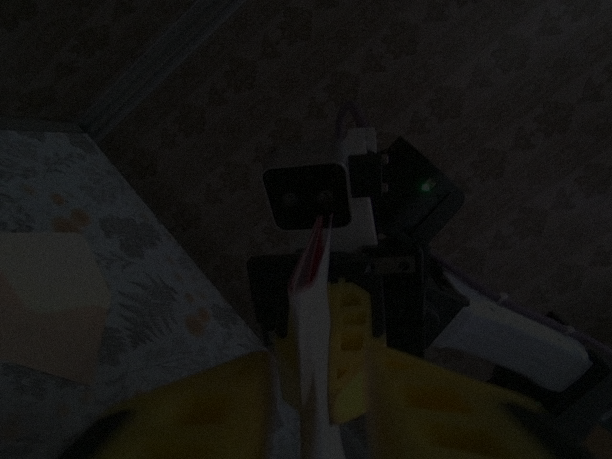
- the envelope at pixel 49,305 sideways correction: left by 29.9 centimeters
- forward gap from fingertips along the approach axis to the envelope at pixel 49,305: 27.0 centimeters
